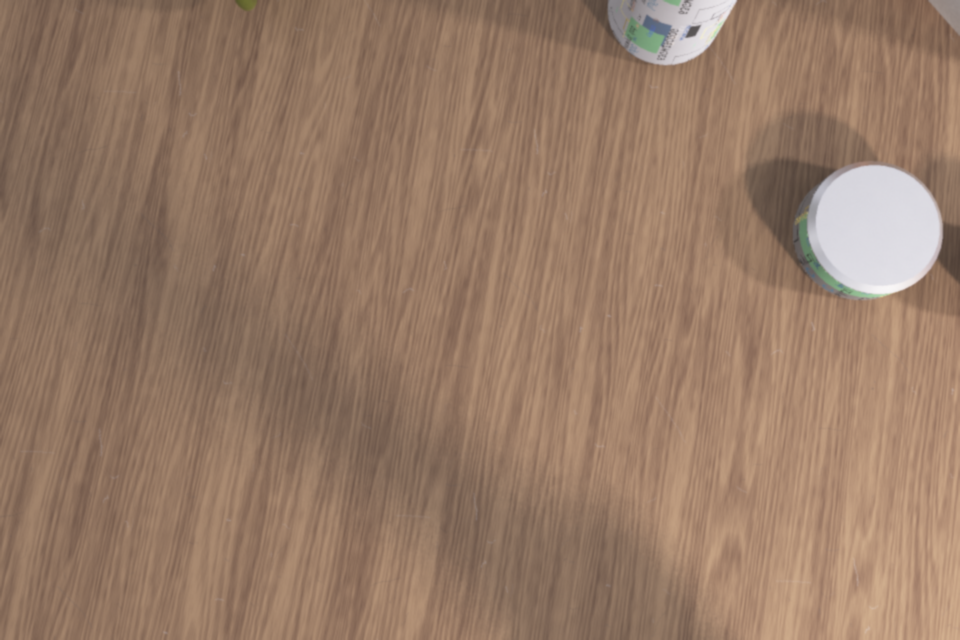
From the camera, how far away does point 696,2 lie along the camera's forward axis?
0.53 meters

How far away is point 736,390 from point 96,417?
41.2 cm

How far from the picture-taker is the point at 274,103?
0.62 meters

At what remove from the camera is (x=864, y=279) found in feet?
1.87

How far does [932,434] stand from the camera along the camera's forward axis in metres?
0.59

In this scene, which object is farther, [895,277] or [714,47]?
[714,47]

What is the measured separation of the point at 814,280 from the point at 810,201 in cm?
5.3

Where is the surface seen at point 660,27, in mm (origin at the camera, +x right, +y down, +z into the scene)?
(111, -180, 566)

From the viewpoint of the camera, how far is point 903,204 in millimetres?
575

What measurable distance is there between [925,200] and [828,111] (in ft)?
0.30

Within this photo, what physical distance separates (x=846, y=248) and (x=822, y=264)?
0.68 inches

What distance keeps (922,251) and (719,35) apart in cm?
19.5

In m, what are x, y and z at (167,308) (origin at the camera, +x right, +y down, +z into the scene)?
(-0.204, -0.007, 0.601)

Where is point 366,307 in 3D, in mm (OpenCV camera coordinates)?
(-74, -8, 601)

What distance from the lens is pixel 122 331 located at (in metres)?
0.60

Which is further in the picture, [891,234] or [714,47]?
[714,47]

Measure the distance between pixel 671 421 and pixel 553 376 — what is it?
0.08 metres

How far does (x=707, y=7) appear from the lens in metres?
0.54

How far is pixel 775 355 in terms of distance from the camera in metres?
0.60

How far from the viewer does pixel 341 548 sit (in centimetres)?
58.1

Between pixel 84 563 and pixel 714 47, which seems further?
pixel 714 47
